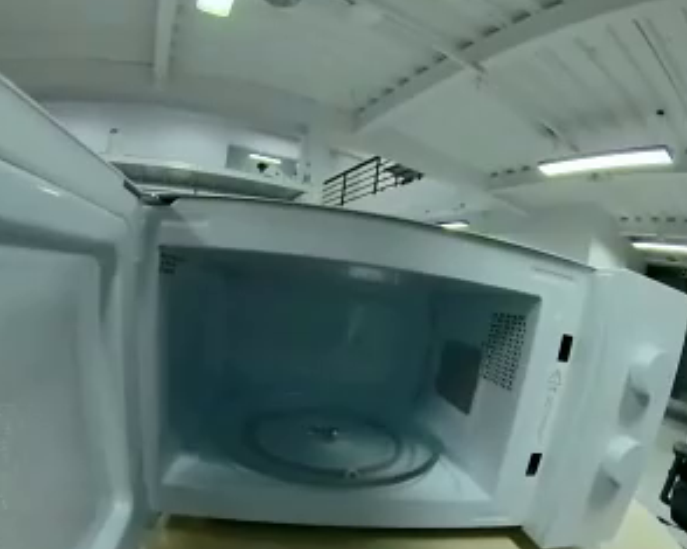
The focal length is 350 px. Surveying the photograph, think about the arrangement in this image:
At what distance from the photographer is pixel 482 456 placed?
0.918ft

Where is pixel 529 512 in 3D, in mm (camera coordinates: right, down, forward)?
(172, 202, 243)

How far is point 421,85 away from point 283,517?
3337 mm

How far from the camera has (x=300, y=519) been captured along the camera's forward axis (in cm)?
23.0

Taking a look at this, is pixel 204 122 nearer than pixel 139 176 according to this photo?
No

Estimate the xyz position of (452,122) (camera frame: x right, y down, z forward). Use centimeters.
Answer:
(106.0, -157.1, 360.8)

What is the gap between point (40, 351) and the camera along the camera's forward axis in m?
0.121

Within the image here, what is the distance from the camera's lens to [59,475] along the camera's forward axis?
121 millimetres

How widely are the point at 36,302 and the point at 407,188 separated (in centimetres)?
576.4

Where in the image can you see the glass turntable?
[337, 445]

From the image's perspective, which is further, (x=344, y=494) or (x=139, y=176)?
(x=139, y=176)

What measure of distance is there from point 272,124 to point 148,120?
189.9 cm

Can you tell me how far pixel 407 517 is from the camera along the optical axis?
0.786ft

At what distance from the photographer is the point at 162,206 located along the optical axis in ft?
0.757

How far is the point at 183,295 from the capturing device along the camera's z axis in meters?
0.298

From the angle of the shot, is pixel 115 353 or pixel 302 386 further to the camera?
pixel 302 386

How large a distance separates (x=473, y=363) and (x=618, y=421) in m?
0.153

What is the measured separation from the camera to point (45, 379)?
0.406 feet
